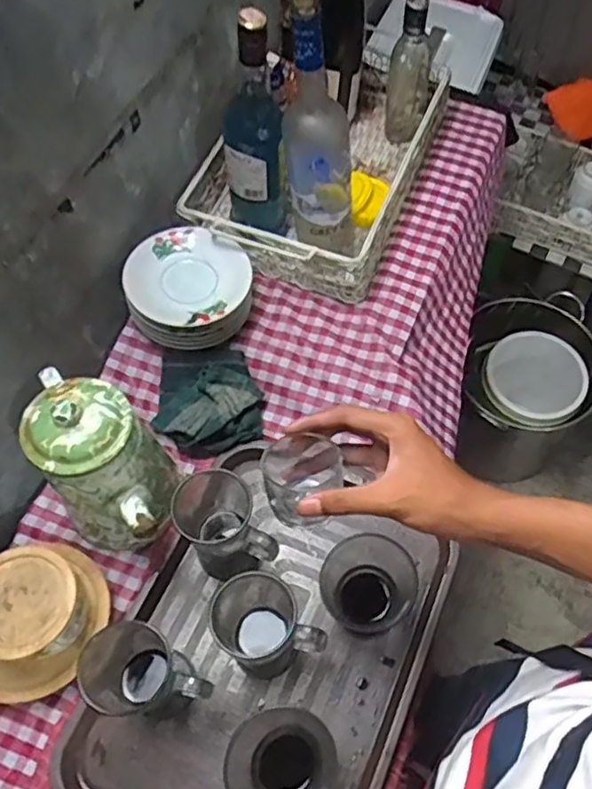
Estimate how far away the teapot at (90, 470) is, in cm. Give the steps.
Opposite edges: (39, 372), (155, 540)
Actual size ≈ 20.7 cm
Size in the image = √((155 − 39)² + (540 − 372)²) = 204 px
Focal length ≈ 650 px
Depth = focal length × actual size ÷ size in the image = 650 × 20.7 ÷ 204 = 66.0 cm
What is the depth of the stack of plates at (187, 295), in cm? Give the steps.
Opposite edges: (121, 286), (252, 286)
Actual size ≈ 16.5 cm
Size in the image = 252 − 121 = 131 px
Depth = focal length × actual size ÷ size in the image = 650 × 16.5 ÷ 131 = 81.9 cm
